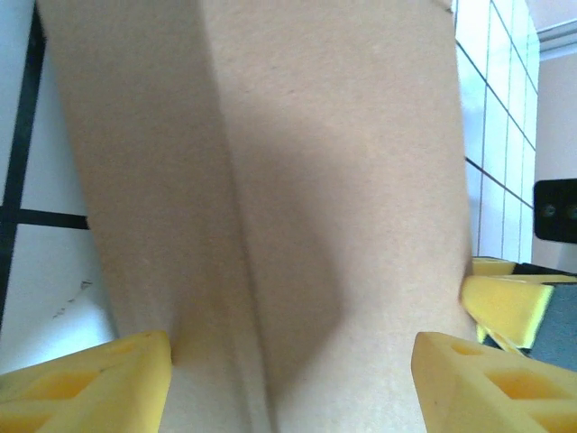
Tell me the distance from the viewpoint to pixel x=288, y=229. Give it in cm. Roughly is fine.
9 centimeters
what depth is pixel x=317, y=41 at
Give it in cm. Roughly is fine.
10 centimeters
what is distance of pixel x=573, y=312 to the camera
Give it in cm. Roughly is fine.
17 centimeters
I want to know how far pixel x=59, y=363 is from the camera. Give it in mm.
72 millimeters
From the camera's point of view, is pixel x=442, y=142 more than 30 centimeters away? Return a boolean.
False
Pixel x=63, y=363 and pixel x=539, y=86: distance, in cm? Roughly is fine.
84 centimeters
